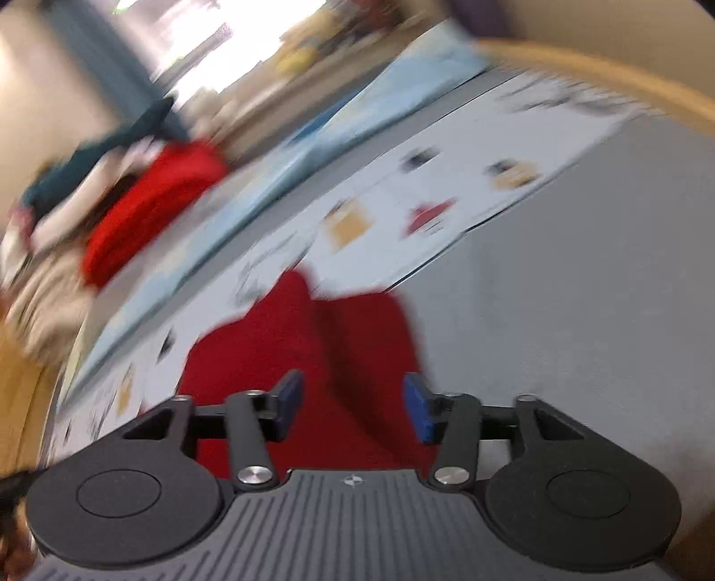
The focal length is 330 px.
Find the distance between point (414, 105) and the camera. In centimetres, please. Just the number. 66.6
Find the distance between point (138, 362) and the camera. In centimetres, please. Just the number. 66.8
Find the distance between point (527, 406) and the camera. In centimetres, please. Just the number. 8.2
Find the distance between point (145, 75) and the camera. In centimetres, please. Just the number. 135.0
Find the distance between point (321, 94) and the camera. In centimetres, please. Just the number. 117.0
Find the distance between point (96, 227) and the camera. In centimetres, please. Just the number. 85.9
